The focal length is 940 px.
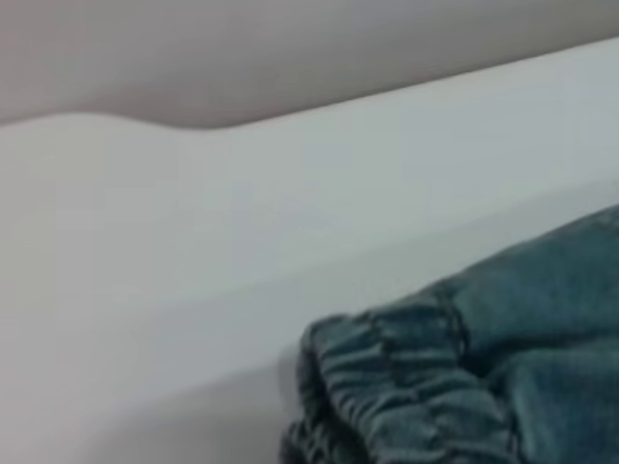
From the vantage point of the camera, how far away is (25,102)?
34.6 cm

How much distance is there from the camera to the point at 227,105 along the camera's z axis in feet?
1.248

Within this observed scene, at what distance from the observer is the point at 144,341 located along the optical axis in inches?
12.38

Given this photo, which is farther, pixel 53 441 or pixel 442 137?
pixel 442 137

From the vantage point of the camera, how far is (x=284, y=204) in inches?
13.89

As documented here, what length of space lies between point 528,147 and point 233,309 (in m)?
0.139

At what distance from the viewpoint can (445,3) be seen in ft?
1.239

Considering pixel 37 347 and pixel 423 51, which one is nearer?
pixel 37 347

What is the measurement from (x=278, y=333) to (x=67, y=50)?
0.123 metres

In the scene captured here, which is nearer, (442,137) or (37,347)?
(37,347)

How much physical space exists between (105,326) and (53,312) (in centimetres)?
1.9

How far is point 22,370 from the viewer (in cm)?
30.6

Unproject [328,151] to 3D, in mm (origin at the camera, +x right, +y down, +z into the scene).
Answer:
(7, -32, 370)

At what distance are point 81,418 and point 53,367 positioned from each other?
2.1 centimetres

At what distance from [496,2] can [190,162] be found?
0.464 ft

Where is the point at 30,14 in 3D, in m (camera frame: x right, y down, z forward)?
(-0.091, -0.071, 0.316)

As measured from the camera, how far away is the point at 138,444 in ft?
0.957

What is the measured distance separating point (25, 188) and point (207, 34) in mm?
87

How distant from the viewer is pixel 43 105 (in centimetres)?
35.0

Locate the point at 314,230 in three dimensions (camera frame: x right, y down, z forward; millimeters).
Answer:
(2, -1, 346)

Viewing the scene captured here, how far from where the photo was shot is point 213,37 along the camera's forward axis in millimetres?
350
